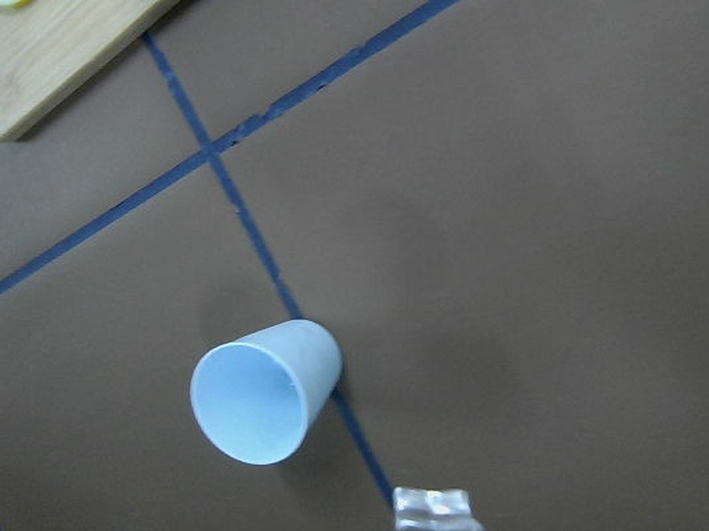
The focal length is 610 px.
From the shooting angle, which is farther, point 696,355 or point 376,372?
point 376,372

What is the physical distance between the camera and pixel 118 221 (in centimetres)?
48.1

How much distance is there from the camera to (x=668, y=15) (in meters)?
0.323

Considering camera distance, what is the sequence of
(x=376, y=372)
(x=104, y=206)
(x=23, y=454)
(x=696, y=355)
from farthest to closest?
(x=23, y=454) > (x=104, y=206) > (x=376, y=372) > (x=696, y=355)

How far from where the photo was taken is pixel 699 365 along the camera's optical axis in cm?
35.4

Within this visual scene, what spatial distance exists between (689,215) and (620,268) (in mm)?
48

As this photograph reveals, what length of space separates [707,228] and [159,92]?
0.370m

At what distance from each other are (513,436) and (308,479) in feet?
0.524

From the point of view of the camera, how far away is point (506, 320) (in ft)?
1.278

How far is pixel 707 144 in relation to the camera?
329 millimetres

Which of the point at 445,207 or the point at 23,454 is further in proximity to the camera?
the point at 23,454

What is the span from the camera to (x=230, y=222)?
44.6 centimetres

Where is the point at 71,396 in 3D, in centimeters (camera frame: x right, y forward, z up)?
(-23.9, 53.5, -11.0)

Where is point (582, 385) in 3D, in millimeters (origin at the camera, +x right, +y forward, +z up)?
(142, 381, -75)

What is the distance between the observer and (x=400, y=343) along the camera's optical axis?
1.375 feet

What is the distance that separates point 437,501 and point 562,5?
0.976ft

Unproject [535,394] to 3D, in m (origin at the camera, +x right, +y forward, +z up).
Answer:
(0.116, 0.393, -0.083)

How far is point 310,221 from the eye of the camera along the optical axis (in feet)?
1.391

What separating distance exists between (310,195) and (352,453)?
18.8 centimetres

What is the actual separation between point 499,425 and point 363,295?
4.92 inches

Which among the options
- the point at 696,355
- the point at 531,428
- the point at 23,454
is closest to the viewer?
the point at 696,355

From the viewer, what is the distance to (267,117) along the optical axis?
0.419m

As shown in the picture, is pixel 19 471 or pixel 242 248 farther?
pixel 19 471
